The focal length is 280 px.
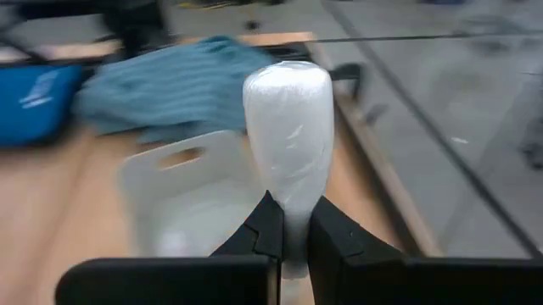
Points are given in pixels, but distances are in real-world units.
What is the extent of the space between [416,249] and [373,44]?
2.79m

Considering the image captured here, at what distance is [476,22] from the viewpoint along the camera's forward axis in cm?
296.5

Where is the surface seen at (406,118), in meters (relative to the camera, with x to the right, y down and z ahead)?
(0.954, -0.250, 1.900)

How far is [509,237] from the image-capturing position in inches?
50.21

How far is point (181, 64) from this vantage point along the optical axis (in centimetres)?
39.2

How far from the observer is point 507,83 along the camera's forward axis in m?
2.17

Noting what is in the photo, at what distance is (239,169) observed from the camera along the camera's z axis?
35.2 cm

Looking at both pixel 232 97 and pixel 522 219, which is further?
pixel 522 219

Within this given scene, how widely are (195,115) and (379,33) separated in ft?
9.77

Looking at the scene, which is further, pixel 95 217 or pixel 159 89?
pixel 159 89

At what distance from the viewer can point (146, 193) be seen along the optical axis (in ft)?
1.07

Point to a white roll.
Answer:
[287, 127]

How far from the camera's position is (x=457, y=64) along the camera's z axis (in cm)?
239.4

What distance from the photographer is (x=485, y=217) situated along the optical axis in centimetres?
135.5

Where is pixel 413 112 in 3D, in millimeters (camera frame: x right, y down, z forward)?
(1025, -298, 1944)

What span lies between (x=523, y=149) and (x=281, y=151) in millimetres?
2192

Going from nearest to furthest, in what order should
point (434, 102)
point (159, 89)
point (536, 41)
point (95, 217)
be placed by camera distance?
point (95, 217) < point (159, 89) < point (434, 102) < point (536, 41)

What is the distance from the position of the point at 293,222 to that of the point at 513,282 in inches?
2.37
